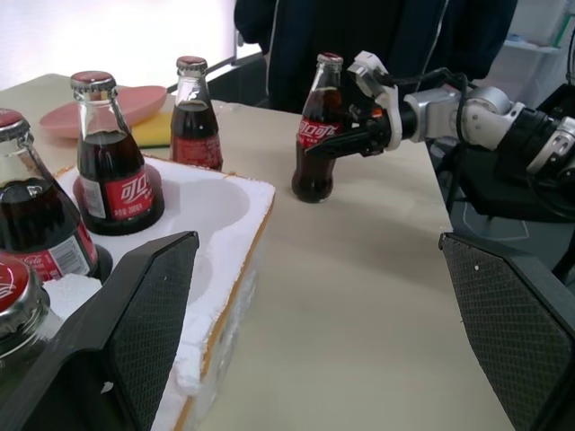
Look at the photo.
[INFO] depth order the spot at pixel (x=89, y=285) vs the spot at pixel (x=259, y=39) - farther: the spot at pixel (x=259, y=39)
[INFO] larger camera distance the spot at pixel (x=263, y=36) or the spot at pixel (x=97, y=226): the spot at pixel (x=263, y=36)
[INFO] the spot at pixel (x=54, y=190) z-depth: 20.4 cm
